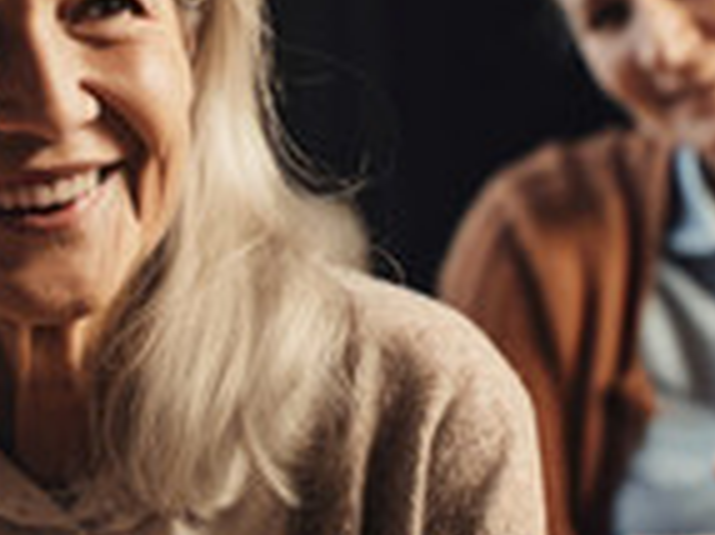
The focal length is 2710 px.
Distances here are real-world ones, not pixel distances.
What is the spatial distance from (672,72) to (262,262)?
24.4 inches

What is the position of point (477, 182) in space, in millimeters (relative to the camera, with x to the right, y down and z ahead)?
(115, -82, 2656)

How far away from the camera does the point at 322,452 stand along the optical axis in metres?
1.50

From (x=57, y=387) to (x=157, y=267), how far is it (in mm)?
89

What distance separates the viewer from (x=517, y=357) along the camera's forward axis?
2.11 metres

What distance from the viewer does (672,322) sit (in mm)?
2144

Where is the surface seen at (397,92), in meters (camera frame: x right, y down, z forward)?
(0.04, -0.17, 2.60)

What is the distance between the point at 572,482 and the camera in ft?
7.00

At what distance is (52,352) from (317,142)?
42.9 inches

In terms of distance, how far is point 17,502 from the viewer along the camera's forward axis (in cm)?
150

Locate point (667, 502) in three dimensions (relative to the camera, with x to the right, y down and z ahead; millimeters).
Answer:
(234, 179, 2097)

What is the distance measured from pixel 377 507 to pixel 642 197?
729 millimetres

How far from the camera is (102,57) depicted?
1.44 meters

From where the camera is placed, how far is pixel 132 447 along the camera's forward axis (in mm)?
1492

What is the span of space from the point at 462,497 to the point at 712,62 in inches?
27.2

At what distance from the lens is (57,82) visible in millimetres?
1412

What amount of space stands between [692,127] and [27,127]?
0.81m

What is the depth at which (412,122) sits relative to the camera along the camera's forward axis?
2615 mm
